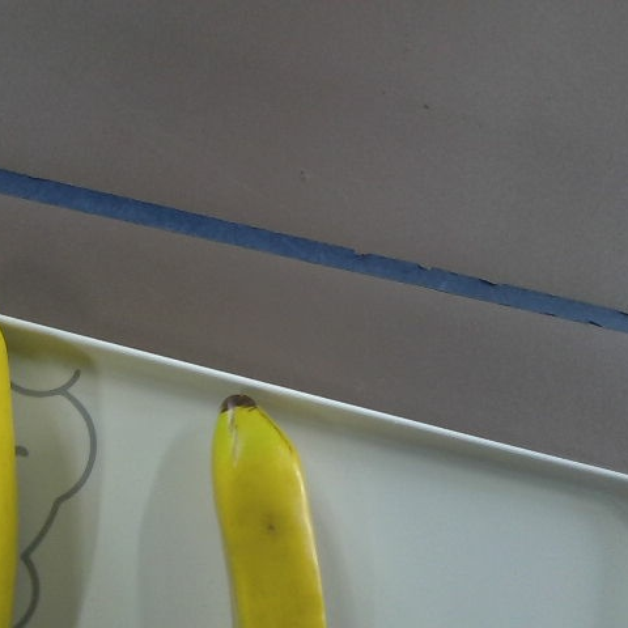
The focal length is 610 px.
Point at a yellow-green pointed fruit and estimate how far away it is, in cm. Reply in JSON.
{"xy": [257, 474], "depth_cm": 20.0}
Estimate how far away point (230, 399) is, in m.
0.219
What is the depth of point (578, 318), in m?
0.281
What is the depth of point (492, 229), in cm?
27.9
